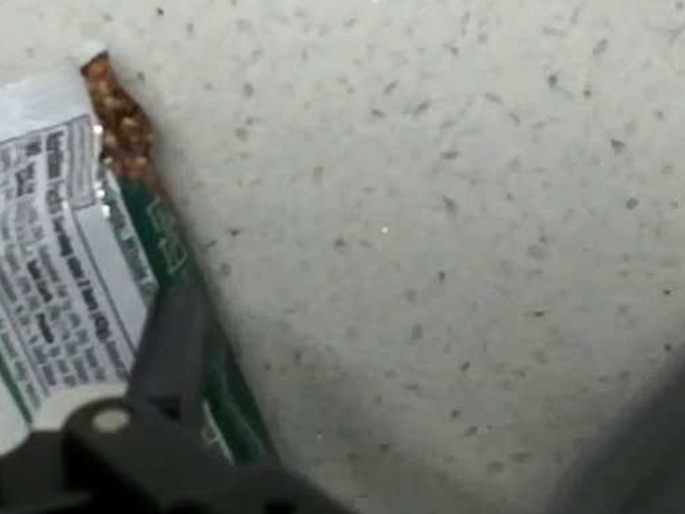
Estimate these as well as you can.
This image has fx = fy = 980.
Does pixel (202,226) or pixel (134,424) sit farther from the camera?
pixel (202,226)
Does pixel (12,469) or pixel (551,26) sit farther from the camera?
pixel (551,26)
Could you estimate how far pixel (613,238) is from the camera?
19.2 centimeters
Does the gap between the lens and pixel (471,321) exceed 11 centimeters?
yes
Find the distance between pixel (134,424) and pixel (198,188).
8.9 centimeters
